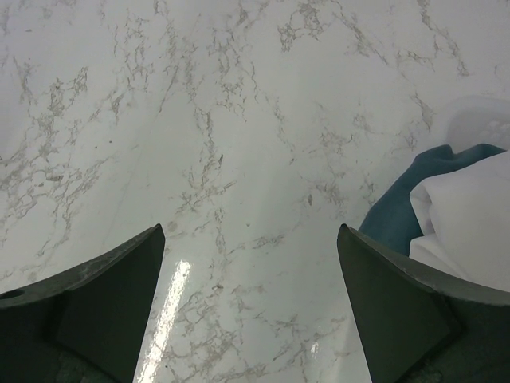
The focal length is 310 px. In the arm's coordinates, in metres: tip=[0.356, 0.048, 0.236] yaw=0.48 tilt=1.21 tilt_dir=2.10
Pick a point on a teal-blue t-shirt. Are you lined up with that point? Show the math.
Teal-blue t-shirt: pixel (396, 216)
Spot straight below the gripper: (276, 274)
Error right in the image ≈ 0.102 m
Error up in the image ≈ 0.031 m
Image right, in the arm's axes = (cos(yaw), sin(yaw)) = (cos(0.48), sin(0.48)) = (0.887, 0.462)
Image up, in the arm's axes = (-sin(yaw), cos(yaw)) = (-0.462, 0.887)
Move = error right × image right + error up × image up = 0.102 × (0.887, 0.462) + 0.031 × (-0.462, 0.887) = (0.076, 0.075) m
Target = tip + move = (0.356, 0.048) + (0.076, 0.075) = (0.432, 0.123) m
Distance to move = √(0.076² + 0.075²) = 0.107 m
Lined up (within 0.02 m)? 0.107 ≥ 0.02, so no
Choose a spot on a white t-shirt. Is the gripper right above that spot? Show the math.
White t-shirt: pixel (469, 209)
Spot straight below the gripper: (276, 274)
Error right in the image ≈ 0.124 m
Error up in the image ≈ 0.019 m
Image right, in the arm's axes = (cos(yaw), sin(yaw)) = (cos(0.48), sin(0.48)) = (0.887, 0.462)
Image up, in the arm's axes = (-sin(yaw), cos(yaw)) = (-0.462, 0.887)
Move = error right × image right + error up × image up = 0.124 × (0.887, 0.462) + 0.019 × (-0.462, 0.887) = (0.101, 0.074) m
Target = tip + move = (0.356, 0.048) + (0.101, 0.074) = (0.457, 0.122) m
Distance to move = √(0.101² + 0.074²) = 0.125 m
Lined up (within 0.02 m)? 0.125 ≥ 0.02, so no
